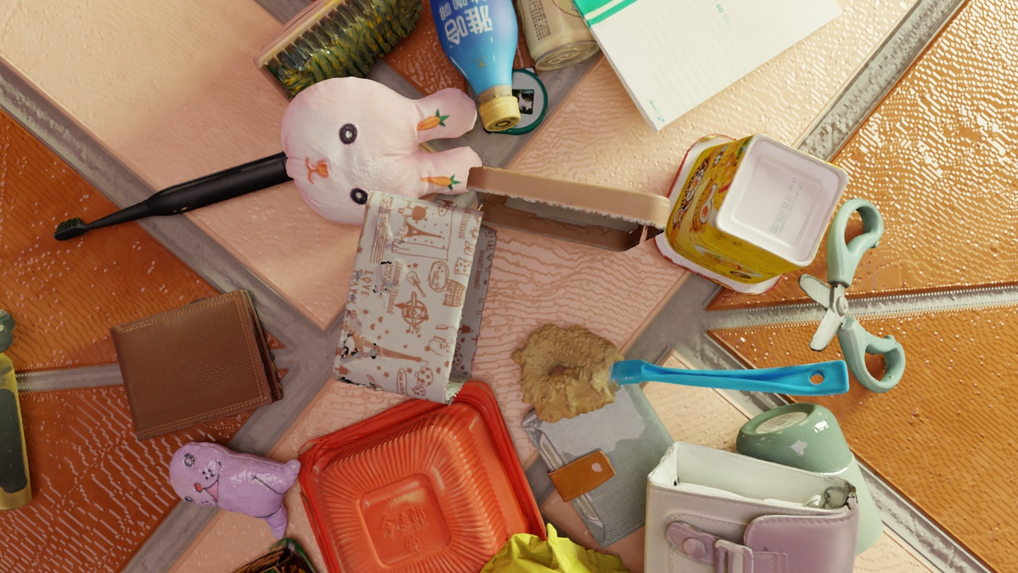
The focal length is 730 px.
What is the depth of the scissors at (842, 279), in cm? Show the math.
Edges: (844, 202), (876, 392)
Real size parallel to the image plane ≈ 15.6 cm
Size in pixels = sqrt((876 - 844)^2 + (392 - 202)^2) = 193 px
Distance from the camera = focal length * real size / size in pixels = 730 * 15.6 / 193 = 59.0 cm
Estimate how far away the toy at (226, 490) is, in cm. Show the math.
Edges: (171, 458), (292, 485)
Real size parallel to the image plane ≈ 10.4 cm
Size in pixels = sqrt((292 - 171)^2 + (485 - 458)^2) = 124 px
Distance from the camera = focal length * real size / size in pixels = 730 * 10.4 / 124 = 61.2 cm
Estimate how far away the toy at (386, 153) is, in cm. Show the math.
Edges: (284, 163), (482, 163)
Real size parallel to the image plane ≈ 16.1 cm
Size in pixels = 482 - 284 = 198 px
Distance from the camera = focal length * real size / size in pixels = 730 * 16.1 / 198 = 59.4 cm
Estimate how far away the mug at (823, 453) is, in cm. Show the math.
Edges: (747, 421), (881, 535)
Real size parallel to the image plane ≈ 14.3 cm
Size in pixels = sqrt((881 - 747)^2 + (535 - 421)^2) = 176 px
Distance from the camera = focal length * real size / size in pixels = 730 * 14.3 / 176 = 59.3 cm
